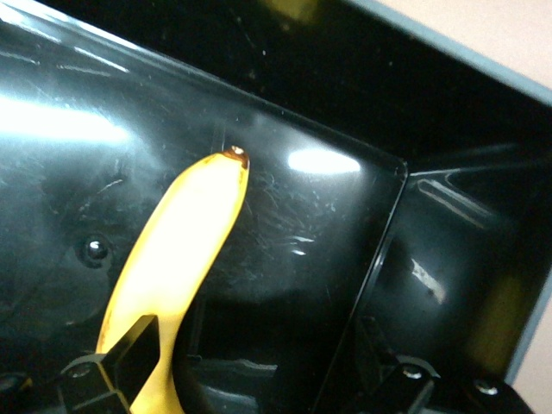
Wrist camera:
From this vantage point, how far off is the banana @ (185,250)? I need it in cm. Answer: 14.9 cm
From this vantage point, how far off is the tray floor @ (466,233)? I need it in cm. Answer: 14.5 cm
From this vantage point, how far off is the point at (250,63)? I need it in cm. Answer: 14.9 cm
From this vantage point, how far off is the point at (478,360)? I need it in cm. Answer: 12.2 cm
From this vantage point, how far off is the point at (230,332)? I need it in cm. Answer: 19.2 cm
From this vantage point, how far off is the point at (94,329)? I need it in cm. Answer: 18.2 cm
